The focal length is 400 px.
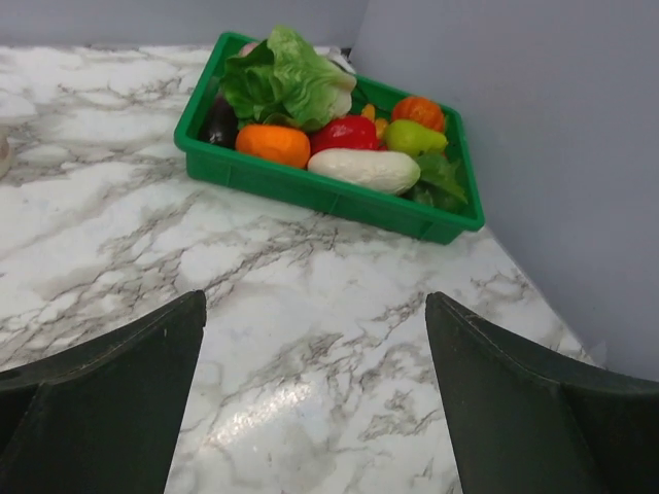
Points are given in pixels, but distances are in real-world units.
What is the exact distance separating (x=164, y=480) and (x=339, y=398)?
277mm

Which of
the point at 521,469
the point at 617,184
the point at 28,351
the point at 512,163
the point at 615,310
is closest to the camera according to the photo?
the point at 521,469

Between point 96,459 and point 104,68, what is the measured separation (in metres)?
0.582

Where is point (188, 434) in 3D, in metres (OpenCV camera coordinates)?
(-0.114, 0.146, 0.319)

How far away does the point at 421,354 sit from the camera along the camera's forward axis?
43.2cm

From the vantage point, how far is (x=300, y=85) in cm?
44.6

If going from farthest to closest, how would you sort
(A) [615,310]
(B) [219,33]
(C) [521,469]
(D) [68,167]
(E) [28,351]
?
(B) [219,33] > (A) [615,310] > (D) [68,167] > (E) [28,351] > (C) [521,469]

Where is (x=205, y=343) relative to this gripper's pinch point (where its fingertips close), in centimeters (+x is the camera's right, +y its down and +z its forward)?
(-10.9, 6.4, 21.5)

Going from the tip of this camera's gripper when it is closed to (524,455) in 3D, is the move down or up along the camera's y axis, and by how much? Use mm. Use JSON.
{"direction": "down", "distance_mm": 19}

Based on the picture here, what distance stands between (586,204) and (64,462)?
0.592 meters

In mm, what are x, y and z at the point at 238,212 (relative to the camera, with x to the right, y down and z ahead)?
(-107, -45, 460)

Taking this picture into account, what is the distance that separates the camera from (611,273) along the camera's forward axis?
20.26 inches

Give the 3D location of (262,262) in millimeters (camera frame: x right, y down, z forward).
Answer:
(-75, 12, 432)

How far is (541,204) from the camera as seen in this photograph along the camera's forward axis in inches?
22.29

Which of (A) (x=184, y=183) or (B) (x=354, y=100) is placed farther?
(B) (x=354, y=100)

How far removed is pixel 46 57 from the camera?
0.503 m

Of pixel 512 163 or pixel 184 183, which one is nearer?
pixel 184 183

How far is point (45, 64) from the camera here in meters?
0.495

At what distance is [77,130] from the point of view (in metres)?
0.453

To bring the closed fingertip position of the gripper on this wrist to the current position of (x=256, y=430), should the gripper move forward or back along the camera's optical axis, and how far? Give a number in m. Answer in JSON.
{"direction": "forward", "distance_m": 0.188}

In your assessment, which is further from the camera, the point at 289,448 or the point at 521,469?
the point at 289,448

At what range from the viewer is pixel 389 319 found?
0.444 metres

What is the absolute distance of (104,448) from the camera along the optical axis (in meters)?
0.084

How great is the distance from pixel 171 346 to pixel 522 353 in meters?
0.094

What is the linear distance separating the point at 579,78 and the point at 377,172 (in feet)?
0.917

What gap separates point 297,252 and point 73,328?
0.224 m

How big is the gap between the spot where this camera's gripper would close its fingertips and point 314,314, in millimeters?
273
